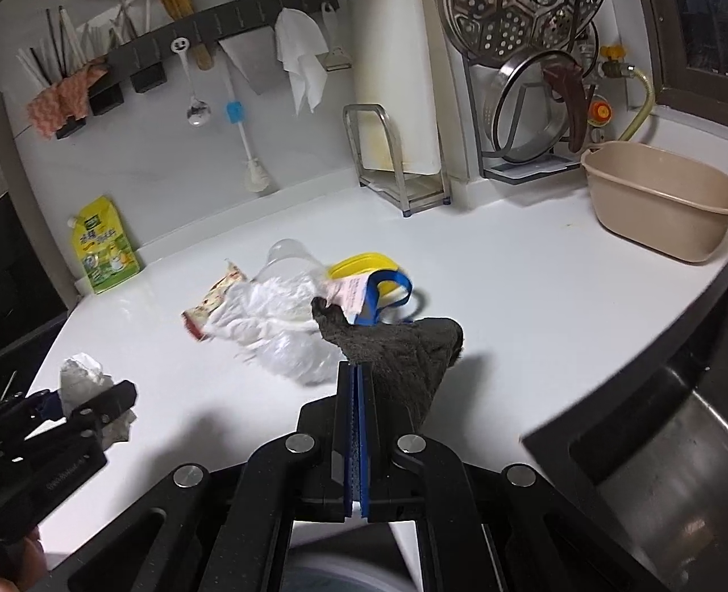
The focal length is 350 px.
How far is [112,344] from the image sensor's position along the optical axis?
1.310 feet

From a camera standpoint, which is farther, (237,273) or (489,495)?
(237,273)

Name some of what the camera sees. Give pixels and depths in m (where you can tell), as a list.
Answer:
- sink [691, 446]
- dark grey cloth [401, 355]: 0.168 m
- yellow lid [364, 265]
- pot rack [531, 172]: 0.426 m
- paper [86, 372]: 0.165 m
- beige basin [662, 202]

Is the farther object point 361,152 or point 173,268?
point 361,152

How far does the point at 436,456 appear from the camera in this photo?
74 millimetres

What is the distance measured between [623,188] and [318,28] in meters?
0.517

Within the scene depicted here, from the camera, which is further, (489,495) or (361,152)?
(361,152)

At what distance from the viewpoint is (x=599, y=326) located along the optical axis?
0.253 m

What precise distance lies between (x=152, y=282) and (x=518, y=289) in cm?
57.2

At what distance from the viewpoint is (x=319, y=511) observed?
6.8 centimetres

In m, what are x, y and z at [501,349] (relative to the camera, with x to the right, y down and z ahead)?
(0.111, 0.043, 0.266)

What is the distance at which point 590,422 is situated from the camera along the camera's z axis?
19.0 cm

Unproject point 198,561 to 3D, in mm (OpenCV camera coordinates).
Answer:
(-32, 53, 49)

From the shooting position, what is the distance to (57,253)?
0.526 metres

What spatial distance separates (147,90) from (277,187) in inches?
13.02

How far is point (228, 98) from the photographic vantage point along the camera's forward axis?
0.529 m

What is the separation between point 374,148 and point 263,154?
0.217 m

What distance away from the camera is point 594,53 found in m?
0.372
